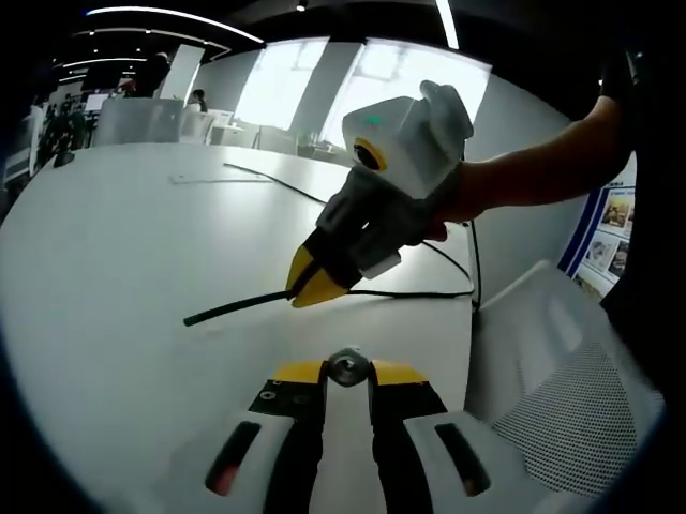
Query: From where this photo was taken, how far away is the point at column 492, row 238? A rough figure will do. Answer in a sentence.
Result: The depth of the point at column 492, row 238 is 2.00m.
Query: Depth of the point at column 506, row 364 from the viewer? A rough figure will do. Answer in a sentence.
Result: From the lens, the point at column 506, row 364 is about 0.23m away.
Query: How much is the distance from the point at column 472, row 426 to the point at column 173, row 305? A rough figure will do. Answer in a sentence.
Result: A string stretched from the point at column 472, row 426 to the point at column 173, row 305 would measure 0.21m.
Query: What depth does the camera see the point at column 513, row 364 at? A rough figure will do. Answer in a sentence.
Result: The point at column 513, row 364 is at a depth of 0.22m.
